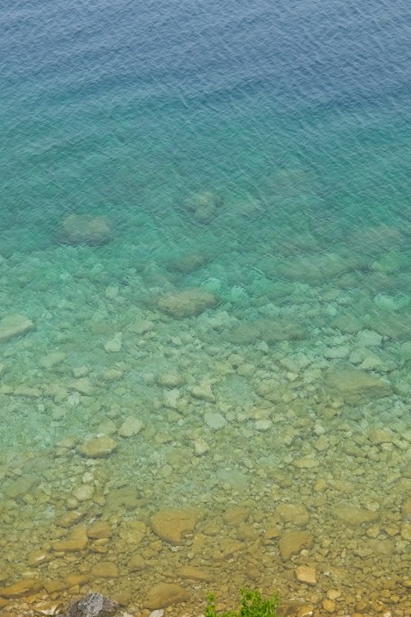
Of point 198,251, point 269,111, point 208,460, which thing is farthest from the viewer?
point 269,111

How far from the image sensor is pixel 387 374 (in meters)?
35.6

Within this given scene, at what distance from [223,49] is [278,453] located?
3166 cm

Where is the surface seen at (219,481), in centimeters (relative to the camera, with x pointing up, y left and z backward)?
(-548, -44, -3111)

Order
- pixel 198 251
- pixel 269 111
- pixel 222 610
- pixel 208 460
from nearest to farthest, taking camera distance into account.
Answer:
pixel 222 610 < pixel 208 460 < pixel 198 251 < pixel 269 111

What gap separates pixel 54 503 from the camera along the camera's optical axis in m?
30.7

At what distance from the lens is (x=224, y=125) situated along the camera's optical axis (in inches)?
2023

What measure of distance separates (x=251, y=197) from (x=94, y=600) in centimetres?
2439

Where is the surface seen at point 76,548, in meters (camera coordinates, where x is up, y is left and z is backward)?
(-7.10, 3.83, -29.01)

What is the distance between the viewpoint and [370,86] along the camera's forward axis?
5337cm

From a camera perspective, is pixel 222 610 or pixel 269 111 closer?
pixel 222 610

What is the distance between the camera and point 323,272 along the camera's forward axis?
4164 centimetres

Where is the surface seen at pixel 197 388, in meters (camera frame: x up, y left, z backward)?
(-2.86, 0.28, -35.26)

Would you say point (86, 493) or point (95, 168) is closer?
point (86, 493)

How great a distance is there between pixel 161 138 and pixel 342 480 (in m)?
25.4

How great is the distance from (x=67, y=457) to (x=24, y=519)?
9.80ft

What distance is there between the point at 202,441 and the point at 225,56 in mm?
30012

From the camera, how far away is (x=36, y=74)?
55.9m

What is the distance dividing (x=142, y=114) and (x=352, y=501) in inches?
1140

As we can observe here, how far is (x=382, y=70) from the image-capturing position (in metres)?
54.4

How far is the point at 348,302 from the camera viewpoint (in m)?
39.7

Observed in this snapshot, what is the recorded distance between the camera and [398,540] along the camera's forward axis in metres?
28.7

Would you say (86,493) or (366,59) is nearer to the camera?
(86,493)
